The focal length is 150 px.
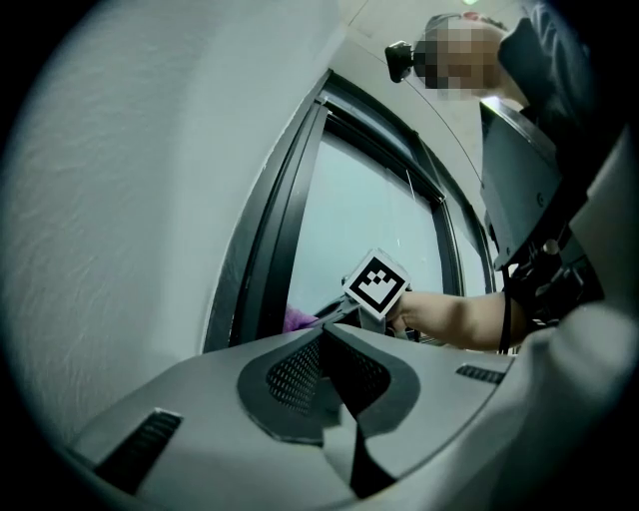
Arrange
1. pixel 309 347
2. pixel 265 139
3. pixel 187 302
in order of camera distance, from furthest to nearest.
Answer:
pixel 265 139, pixel 187 302, pixel 309 347

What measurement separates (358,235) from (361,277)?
274 mm

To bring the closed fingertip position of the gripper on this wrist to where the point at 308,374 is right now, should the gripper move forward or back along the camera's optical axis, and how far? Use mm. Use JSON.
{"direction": "back", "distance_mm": 26}

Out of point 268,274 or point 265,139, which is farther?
point 265,139

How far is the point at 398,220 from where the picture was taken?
0.557 meters

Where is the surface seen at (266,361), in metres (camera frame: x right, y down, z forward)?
(-0.026, 0.051, 0.061)

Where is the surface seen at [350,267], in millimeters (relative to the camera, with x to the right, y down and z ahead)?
(79, 33, 387)

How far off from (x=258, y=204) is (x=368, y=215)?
1.208 ft

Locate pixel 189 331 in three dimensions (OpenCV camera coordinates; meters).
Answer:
(-0.159, 0.093, 0.136)

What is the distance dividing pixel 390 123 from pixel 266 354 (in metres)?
1.616

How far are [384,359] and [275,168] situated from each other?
30.3cm

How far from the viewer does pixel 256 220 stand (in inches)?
8.34

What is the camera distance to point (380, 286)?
175 millimetres

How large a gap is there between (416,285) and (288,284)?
1.685ft

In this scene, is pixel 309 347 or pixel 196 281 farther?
pixel 196 281

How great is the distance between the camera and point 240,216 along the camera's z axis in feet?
0.665

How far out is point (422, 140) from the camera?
1099 millimetres

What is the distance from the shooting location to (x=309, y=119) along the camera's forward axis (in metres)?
0.347

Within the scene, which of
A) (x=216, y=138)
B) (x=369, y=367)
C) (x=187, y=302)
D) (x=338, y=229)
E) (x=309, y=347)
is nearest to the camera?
(x=369, y=367)

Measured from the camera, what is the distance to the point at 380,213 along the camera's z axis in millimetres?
510

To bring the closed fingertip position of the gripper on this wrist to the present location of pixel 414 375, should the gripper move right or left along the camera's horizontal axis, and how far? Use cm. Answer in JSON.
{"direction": "right", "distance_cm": 3.1}

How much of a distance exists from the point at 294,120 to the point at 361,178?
0.312 metres

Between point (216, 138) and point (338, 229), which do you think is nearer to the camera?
point (216, 138)

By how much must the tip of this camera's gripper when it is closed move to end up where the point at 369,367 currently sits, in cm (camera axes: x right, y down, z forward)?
(1.7, 0.3, -4.6)

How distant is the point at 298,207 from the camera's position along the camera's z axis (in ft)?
0.846

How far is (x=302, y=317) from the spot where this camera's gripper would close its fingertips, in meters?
0.139

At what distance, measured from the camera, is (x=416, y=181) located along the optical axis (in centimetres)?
64.6
